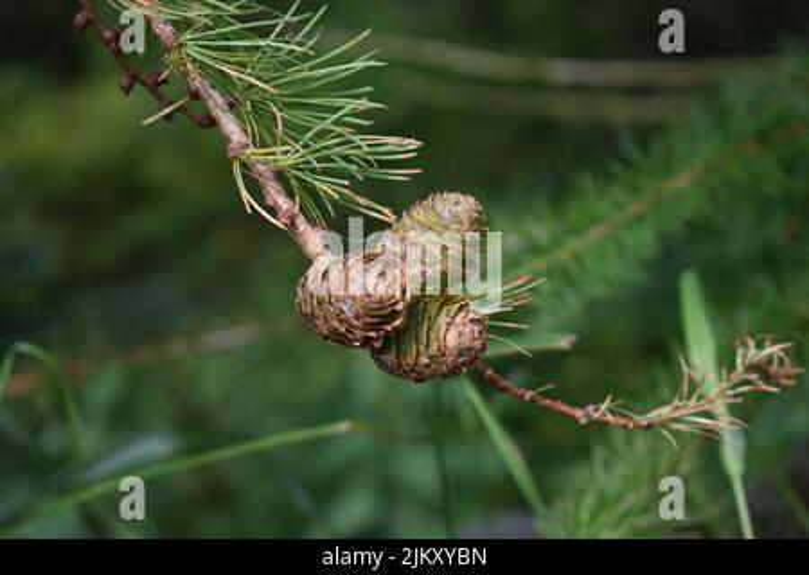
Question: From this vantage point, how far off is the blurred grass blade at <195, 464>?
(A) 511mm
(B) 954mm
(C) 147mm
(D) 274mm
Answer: A

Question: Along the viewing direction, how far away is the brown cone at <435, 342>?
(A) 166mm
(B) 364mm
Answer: B

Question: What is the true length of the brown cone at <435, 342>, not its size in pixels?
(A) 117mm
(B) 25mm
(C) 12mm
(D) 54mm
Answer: B

